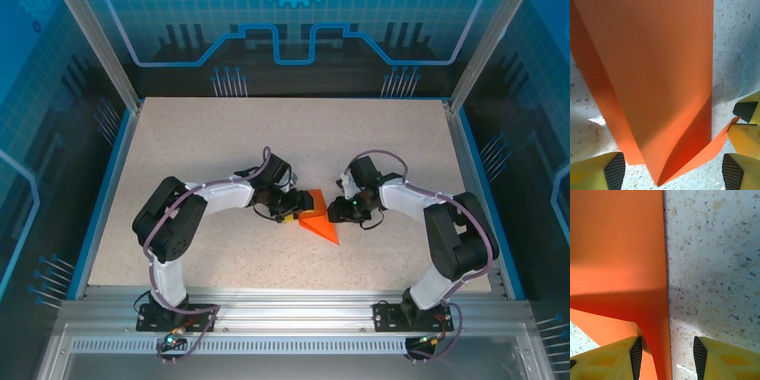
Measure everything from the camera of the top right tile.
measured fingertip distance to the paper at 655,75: 52 millimeters
